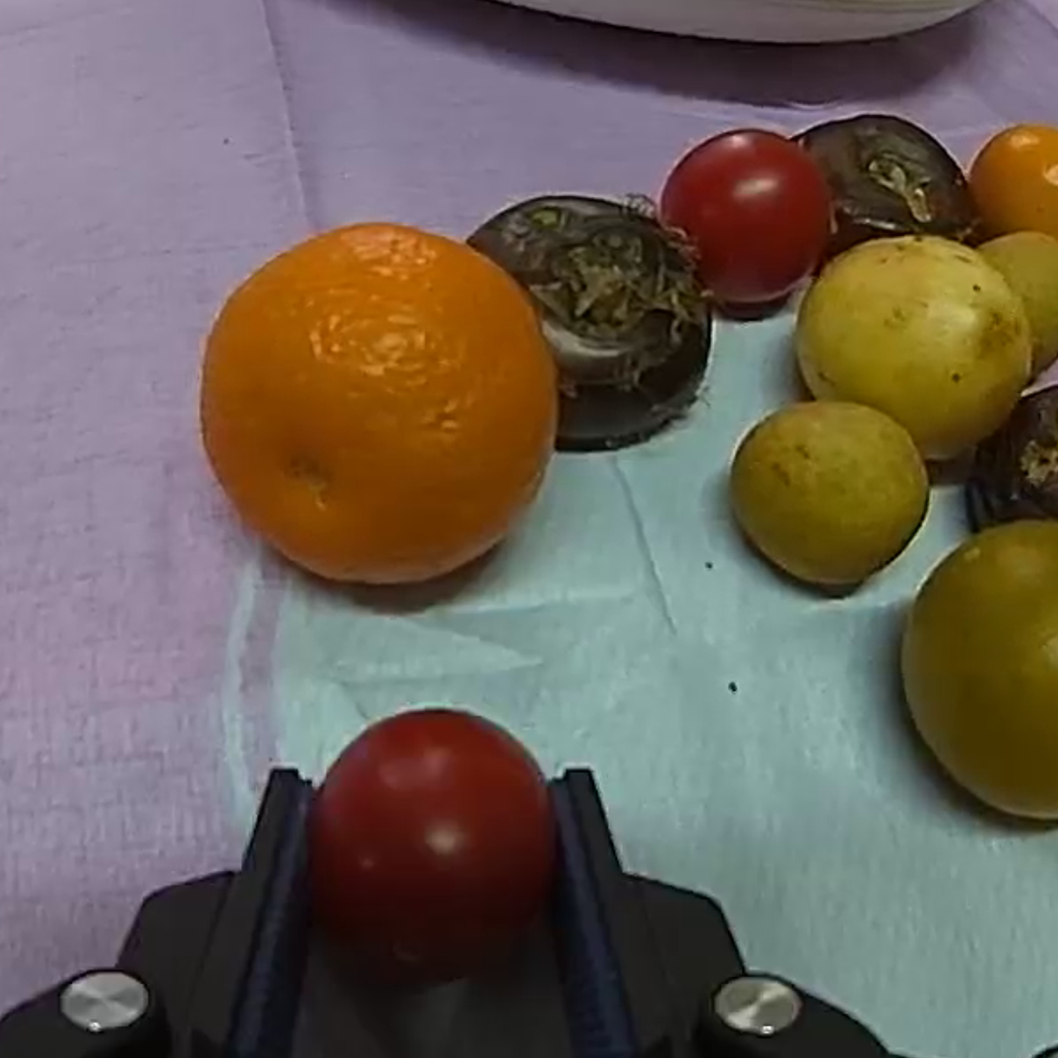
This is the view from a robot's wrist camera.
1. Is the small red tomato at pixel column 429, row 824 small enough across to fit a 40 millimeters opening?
yes
